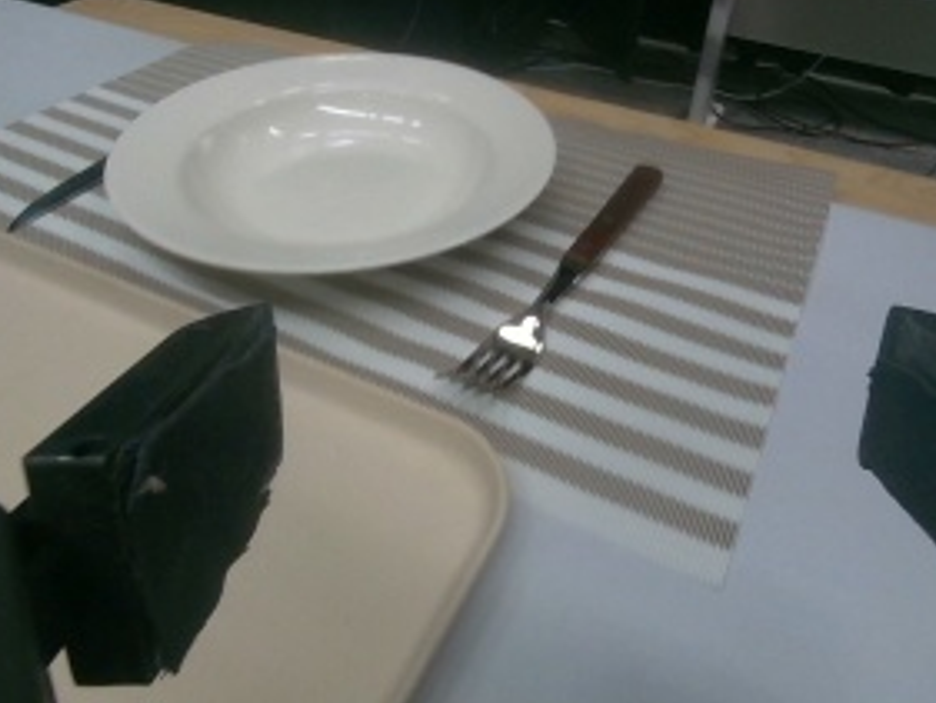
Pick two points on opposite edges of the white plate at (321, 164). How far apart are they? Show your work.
Real size: about 20.7 cm
Opposite edges: (108, 163), (551, 163)
Size in the image = 551 - 108 = 443 px
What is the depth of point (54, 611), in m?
0.06
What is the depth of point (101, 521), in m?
0.06
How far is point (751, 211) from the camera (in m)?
0.38
